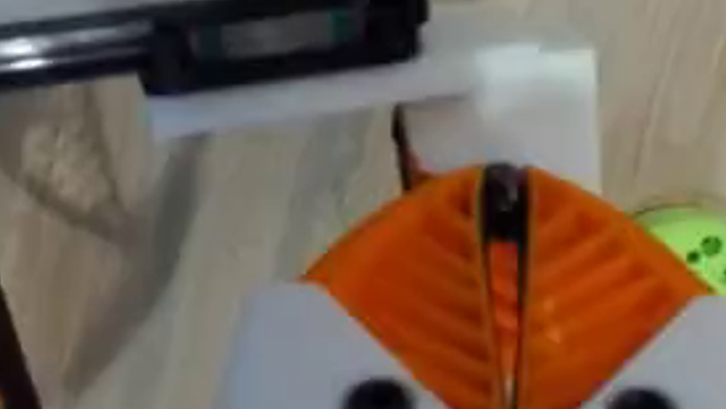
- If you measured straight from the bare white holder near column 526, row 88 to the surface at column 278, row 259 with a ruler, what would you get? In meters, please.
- The distance is about 0.224 meters.
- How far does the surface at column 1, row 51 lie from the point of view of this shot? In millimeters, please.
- Its depth is about 166 millimeters.
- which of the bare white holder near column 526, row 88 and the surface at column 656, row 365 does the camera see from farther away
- The bare white holder near column 526, row 88, by depth.
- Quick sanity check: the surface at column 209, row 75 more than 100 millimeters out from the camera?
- yep
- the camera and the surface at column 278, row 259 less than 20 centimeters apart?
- nope
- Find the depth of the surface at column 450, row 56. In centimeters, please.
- The camera is 17.7 centimeters from the surface at column 450, row 56.
